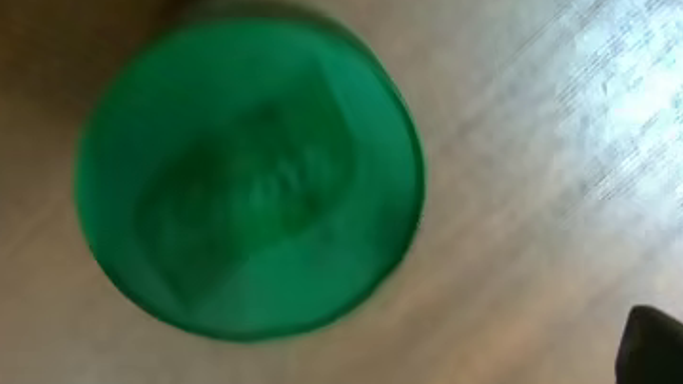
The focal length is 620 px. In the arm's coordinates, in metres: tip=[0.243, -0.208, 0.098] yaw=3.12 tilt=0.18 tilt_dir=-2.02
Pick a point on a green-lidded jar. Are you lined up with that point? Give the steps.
Green-lidded jar: pixel (248, 185)
Where the gripper would land: (294, 260)
Gap right in the picture: about -0.008 m
Gap up in the picture: about 0.016 m
Picture right, in the arm's axes = (cos(yaw), sin(yaw)) = (cos(3.12), sin(3.12)) = (-1.000, 0.022)
Picture up, in the arm's axes = (-sin(yaw), cos(yaw)) = (-0.022, -1.000)
Move = gap right * picture right + gap up * picture up = -0.008 * (-1.000, 0.022) + 0.016 * (-0.022, -1.000) = (0.008, -0.016) m
Goal = tip + move = (0.243, -0.208) + (0.008, -0.016) = (0.251, -0.224) m
Length of the move = sqrt(0.008^2 + (-0.016)^2) = 0.018 m
Lined up (within 0.02 m)? 0.018 < 0.02, so yes
